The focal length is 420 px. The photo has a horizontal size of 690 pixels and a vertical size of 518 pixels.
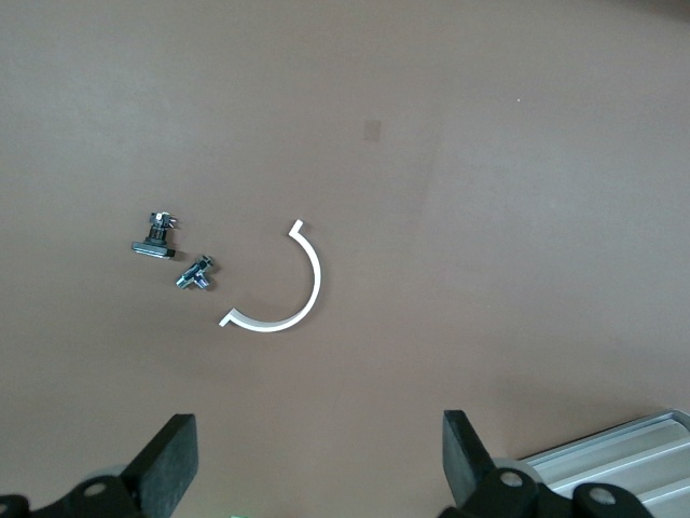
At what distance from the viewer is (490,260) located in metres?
0.628

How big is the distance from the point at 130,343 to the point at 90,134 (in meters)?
0.315

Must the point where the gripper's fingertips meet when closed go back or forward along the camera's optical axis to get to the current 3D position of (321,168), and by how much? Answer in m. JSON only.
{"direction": "forward", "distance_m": 0.443}

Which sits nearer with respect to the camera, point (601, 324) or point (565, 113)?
point (565, 113)

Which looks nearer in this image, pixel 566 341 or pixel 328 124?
pixel 328 124

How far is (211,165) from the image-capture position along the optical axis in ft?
1.988

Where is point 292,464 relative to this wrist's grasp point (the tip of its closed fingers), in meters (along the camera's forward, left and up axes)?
(0.502, 0.079, -0.259)

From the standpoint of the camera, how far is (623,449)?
0.625 meters

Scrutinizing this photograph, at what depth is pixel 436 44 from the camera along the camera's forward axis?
1.923 feet

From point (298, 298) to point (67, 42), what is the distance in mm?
485

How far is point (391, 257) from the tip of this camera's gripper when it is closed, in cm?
47.3

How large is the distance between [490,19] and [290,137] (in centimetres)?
32.5

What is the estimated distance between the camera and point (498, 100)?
0.597m

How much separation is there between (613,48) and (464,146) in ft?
0.820

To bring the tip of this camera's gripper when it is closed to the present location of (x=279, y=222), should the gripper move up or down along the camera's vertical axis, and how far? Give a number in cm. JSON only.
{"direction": "up", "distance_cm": 12.2}

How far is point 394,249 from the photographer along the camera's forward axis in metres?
0.624

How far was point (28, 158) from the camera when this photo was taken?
1.975 feet

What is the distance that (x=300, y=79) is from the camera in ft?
1.939

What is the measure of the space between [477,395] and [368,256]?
28.0cm

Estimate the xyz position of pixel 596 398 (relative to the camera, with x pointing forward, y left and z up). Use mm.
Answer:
(655, -393, -213)

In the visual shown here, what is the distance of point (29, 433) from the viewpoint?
0.655 metres

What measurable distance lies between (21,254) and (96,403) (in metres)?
0.253

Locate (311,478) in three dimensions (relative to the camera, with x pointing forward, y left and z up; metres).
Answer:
(0.670, 0.060, -0.346)

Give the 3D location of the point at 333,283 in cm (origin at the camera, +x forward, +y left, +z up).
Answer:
(63.0, 2.2, -2.9)
